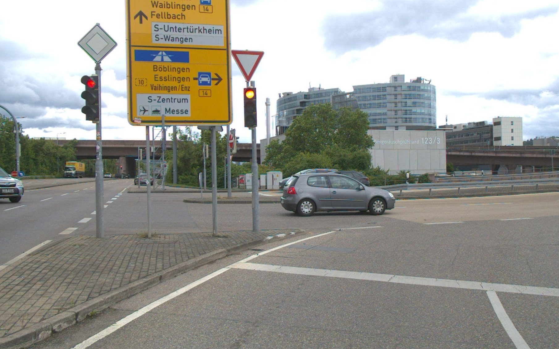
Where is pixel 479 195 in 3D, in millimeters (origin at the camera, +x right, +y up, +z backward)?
(11420, -1163, -28298)

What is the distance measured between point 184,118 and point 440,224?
8.08m

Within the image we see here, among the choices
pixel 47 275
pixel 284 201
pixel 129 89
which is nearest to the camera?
pixel 47 275

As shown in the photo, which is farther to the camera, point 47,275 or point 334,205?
point 334,205

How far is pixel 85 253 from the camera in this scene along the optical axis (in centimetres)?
844

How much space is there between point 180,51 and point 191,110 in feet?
4.07

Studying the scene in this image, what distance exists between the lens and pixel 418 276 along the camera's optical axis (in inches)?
288

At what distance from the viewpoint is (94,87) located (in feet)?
34.3

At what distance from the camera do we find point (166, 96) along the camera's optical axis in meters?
10.9

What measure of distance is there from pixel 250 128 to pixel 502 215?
33.4 feet

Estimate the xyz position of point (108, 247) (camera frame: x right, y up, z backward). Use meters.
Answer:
(-3.14, -1.29, -9.19)

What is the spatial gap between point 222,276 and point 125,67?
5623 mm

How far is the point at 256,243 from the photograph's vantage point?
999 cm

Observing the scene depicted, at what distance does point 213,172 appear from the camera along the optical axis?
57.3m

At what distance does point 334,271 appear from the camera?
7623mm

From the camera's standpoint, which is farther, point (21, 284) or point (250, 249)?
point (250, 249)

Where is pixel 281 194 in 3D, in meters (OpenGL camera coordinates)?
(0.08, -0.67, -17.19)

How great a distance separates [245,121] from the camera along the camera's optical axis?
11.9 m

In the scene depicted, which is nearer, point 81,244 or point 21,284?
point 21,284

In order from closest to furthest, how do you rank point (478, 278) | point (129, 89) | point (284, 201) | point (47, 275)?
point (47, 275)
point (478, 278)
point (129, 89)
point (284, 201)

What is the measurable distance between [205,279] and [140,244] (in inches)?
128

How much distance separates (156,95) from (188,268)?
4.75m

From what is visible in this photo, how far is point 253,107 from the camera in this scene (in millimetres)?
11830
